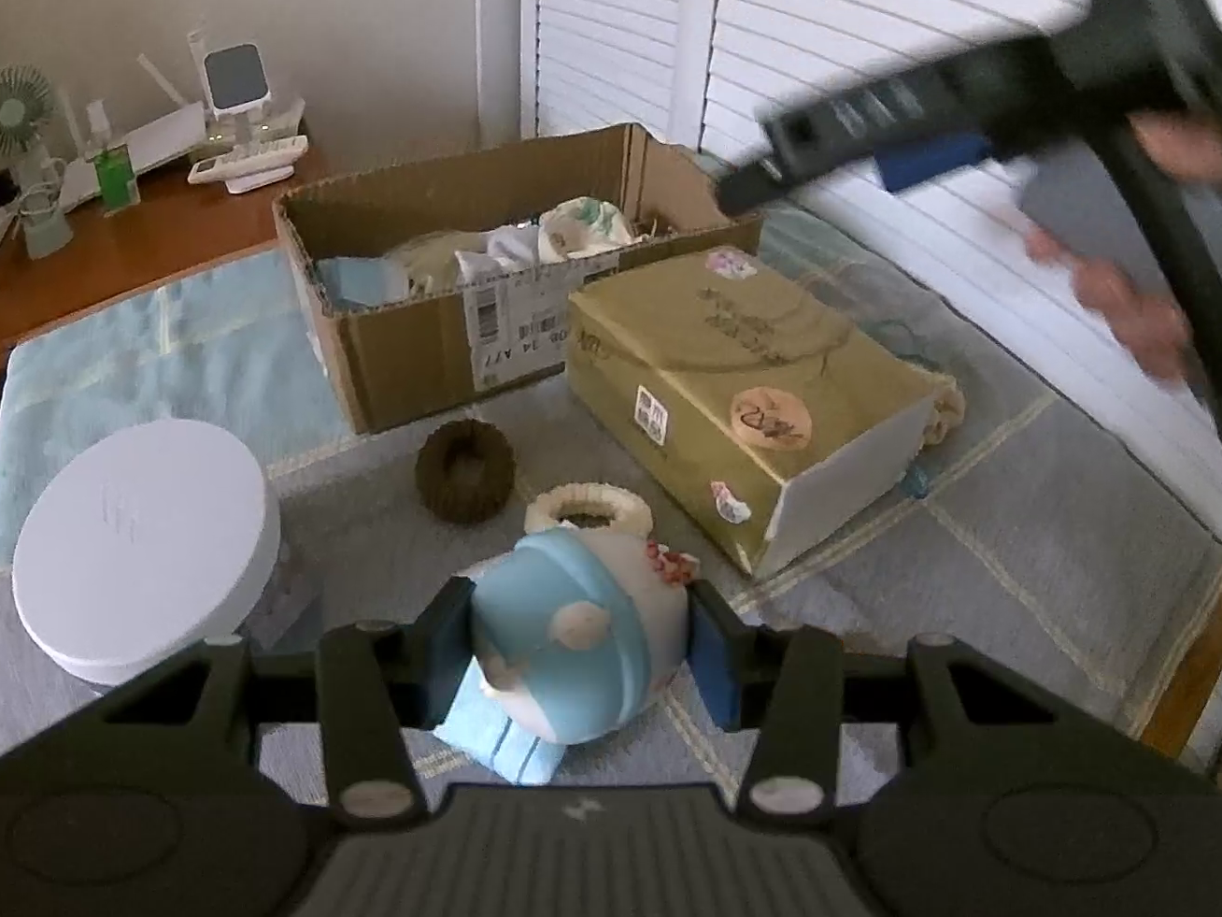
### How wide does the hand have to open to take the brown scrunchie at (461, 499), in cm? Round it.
4 cm

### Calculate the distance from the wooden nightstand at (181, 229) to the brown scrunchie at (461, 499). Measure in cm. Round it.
52 cm

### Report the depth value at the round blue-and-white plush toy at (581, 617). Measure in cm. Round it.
13 cm

